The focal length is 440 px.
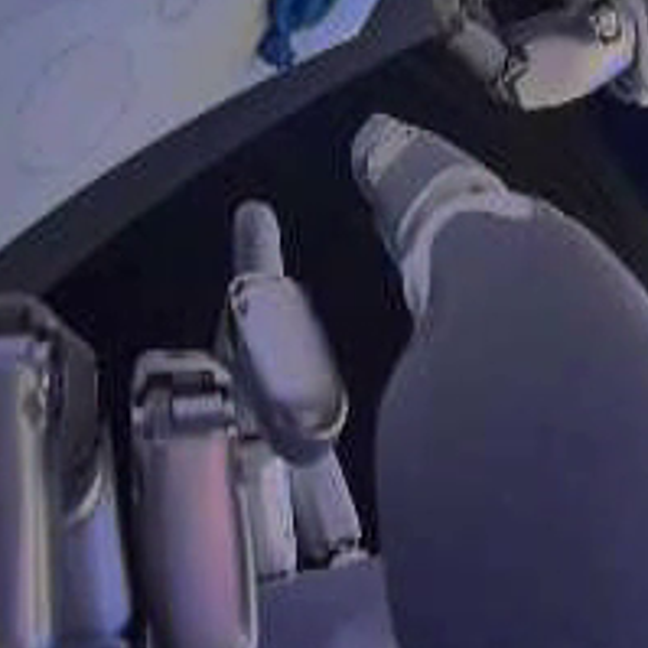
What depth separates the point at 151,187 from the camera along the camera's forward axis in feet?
1.001

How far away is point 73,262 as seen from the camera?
0.272 metres

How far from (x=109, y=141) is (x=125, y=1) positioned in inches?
2.91

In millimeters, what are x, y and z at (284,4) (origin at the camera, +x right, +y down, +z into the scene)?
(-26, -151, 233)

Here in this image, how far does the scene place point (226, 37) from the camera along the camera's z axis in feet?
0.758

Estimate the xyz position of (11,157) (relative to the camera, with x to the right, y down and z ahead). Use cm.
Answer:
(-13.5, -5.5, 15.7)

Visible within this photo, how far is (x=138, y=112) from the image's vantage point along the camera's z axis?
0.215m

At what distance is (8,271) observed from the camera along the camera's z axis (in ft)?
0.707

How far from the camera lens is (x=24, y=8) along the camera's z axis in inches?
4.35

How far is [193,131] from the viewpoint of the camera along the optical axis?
0.308 metres

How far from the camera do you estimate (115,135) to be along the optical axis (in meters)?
0.212

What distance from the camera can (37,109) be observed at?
0.498 ft

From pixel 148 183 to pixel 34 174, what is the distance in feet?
0.411

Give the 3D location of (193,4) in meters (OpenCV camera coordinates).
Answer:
(-0.066, -0.123, 0.187)
